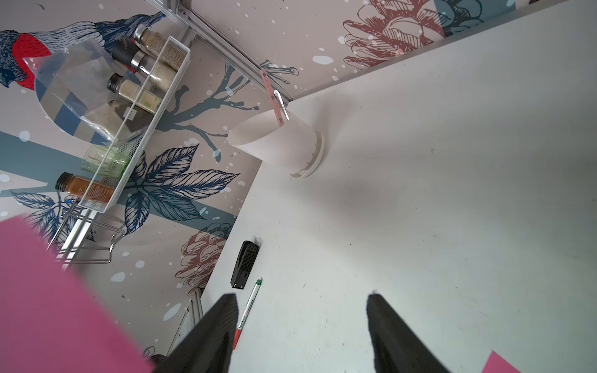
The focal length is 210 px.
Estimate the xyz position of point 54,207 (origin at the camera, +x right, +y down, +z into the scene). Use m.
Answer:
(-0.635, 0.057, 0.540)

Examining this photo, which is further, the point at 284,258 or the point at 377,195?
the point at 284,258

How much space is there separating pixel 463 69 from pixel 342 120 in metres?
0.215

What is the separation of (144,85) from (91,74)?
99mm

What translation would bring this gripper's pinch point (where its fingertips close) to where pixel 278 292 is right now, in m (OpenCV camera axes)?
(-0.042, 0.145, 0.310)

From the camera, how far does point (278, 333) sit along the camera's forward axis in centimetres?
36.4

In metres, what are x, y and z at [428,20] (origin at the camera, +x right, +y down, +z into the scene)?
(0.221, -0.262, 0.358)

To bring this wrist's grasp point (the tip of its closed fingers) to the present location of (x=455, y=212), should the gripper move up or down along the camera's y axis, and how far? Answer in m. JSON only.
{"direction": "up", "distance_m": 0.021}

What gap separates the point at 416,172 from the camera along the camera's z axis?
0.282m

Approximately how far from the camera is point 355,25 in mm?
437

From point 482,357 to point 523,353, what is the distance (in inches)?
1.08

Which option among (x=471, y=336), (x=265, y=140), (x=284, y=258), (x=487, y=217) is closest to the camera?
(x=471, y=336)

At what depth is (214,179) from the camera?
0.735m

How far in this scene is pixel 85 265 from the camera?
1.927ft

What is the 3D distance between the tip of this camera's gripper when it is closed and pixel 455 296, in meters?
0.192

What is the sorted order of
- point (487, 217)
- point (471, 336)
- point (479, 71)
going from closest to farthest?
point (471, 336)
point (487, 217)
point (479, 71)

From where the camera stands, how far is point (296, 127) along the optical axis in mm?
413

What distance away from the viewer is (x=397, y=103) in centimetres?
35.7

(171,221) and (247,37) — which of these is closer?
(247,37)

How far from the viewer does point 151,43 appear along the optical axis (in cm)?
51.8

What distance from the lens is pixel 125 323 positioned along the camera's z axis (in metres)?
0.659

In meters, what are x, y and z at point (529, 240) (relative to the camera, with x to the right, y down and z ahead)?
(0.198, 0.046, 0.180)

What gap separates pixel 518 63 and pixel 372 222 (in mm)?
240

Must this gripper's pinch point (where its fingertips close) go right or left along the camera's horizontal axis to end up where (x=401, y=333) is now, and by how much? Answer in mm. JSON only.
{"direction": "right", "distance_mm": 33}

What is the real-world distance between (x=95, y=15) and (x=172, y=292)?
774 mm

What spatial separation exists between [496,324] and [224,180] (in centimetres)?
73.2

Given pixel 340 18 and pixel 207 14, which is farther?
pixel 207 14
